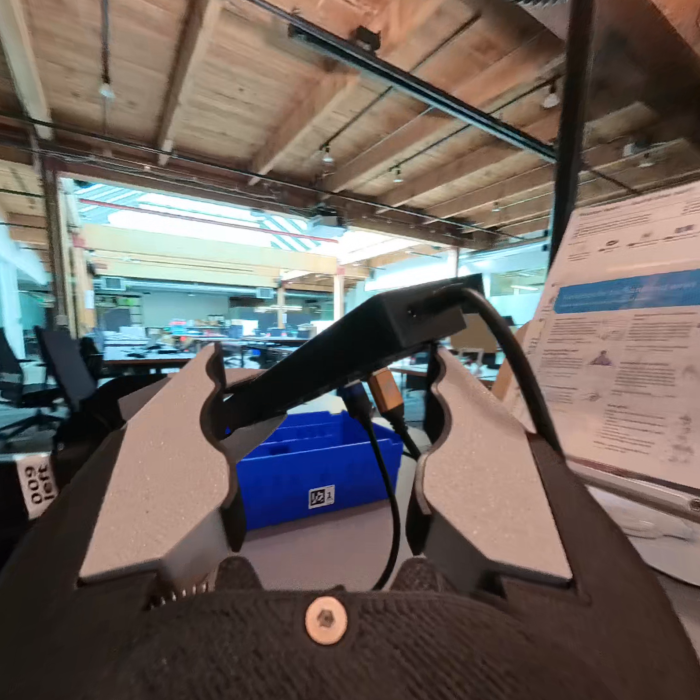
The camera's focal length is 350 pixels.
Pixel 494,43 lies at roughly 3.4 m from the camera.
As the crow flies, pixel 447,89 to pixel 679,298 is 4.3 m.
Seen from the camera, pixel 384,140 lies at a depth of 4.8 m.
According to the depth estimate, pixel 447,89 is 3.9 m from the camera.
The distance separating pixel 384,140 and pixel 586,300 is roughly 5.0 m.
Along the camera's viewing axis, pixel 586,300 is 0.6 m out.
